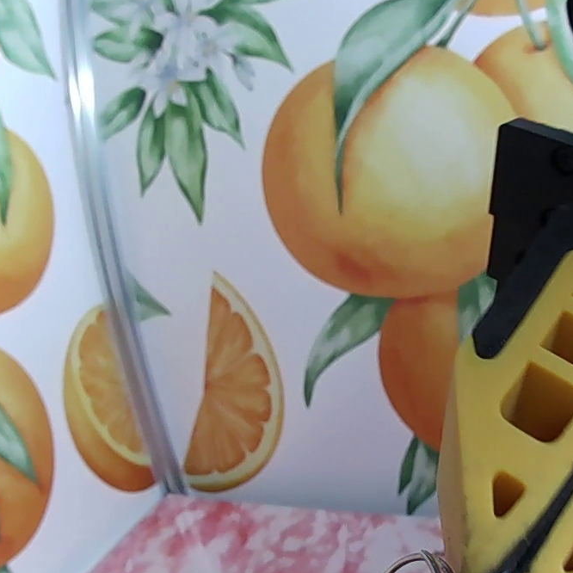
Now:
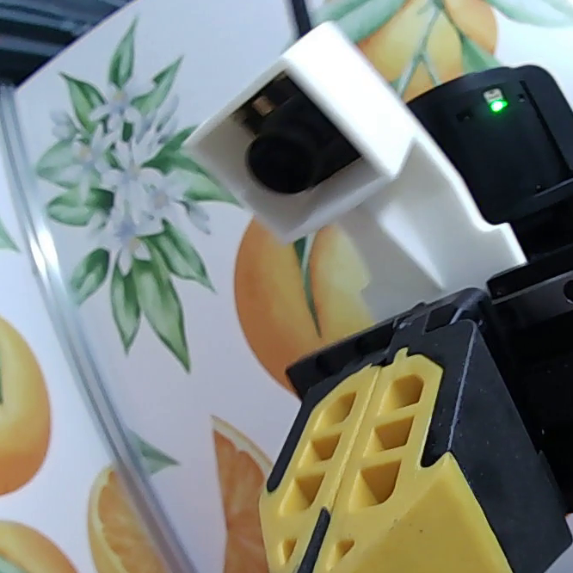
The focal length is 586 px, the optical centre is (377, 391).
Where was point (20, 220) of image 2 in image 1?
[63, 49]
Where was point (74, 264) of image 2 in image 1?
[108, 99]
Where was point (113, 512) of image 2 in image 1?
[94, 352]
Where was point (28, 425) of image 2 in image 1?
[27, 251]
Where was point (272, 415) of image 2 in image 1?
[274, 283]
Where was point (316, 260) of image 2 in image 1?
[353, 135]
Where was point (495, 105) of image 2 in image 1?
moved
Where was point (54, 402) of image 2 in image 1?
[58, 231]
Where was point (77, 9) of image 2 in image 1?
out of view
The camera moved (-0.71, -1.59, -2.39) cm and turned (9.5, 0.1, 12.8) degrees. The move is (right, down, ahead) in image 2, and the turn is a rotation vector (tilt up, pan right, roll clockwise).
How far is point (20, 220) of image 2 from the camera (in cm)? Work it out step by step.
Same point in image 1: (63, 49)
Lens distortion: too large to triangulate
Depth ≈ 69.9 cm
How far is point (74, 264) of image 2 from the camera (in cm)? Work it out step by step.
Same point in image 1: (108, 99)
Lens distortion: too large to triangulate
Depth ≈ 73.6 cm
